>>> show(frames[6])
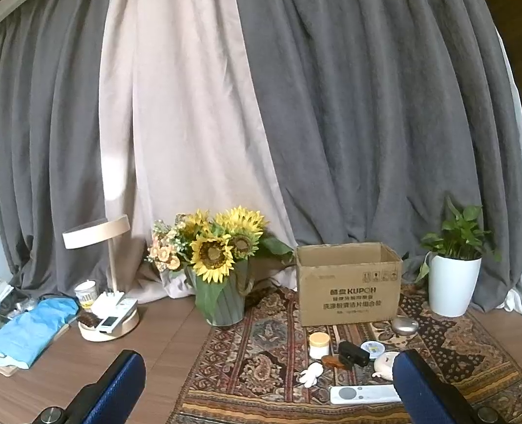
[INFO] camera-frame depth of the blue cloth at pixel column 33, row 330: 0.602 meters
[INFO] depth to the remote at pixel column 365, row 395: 0.387 meters
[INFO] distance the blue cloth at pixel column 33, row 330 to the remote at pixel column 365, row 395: 0.834 meters
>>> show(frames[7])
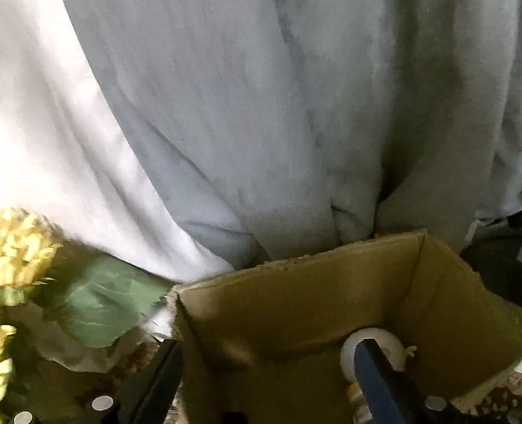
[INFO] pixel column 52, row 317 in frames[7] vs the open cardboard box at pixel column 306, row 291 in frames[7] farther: the open cardboard box at pixel column 306, row 291 in frames[7]
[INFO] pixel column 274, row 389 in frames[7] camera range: 0.266 meters
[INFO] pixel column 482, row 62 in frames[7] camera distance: 0.139 meters
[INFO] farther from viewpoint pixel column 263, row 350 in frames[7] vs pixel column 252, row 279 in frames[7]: pixel column 263, row 350 in frames[7]
